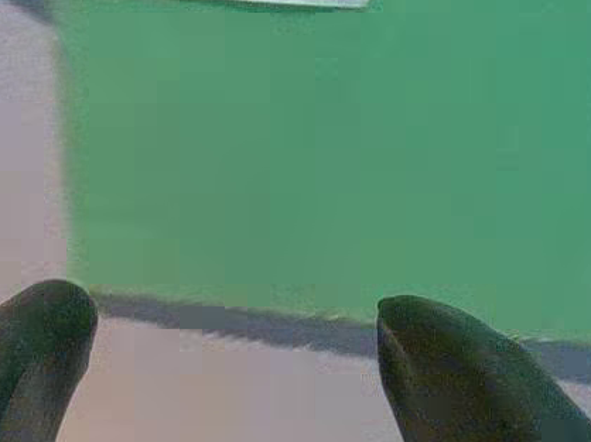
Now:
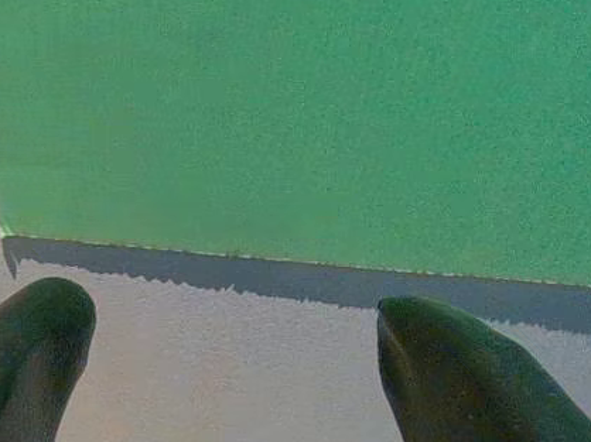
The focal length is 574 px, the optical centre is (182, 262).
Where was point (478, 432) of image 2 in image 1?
on the gripper
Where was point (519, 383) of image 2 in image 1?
on the gripper
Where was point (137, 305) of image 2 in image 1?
out of view
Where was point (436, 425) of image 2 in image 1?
on the gripper
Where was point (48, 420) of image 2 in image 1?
on the gripper
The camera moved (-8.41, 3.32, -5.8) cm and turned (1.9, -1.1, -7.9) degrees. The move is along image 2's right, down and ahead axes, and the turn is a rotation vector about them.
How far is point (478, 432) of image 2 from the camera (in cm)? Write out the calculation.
Match in image 1: it moves with the camera, so can't triangulate
Depth by eye: about 7.0 cm
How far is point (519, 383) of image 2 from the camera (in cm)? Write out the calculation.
Match in image 1: it moves with the camera, so can't triangulate
Depth by eye: about 6.8 cm
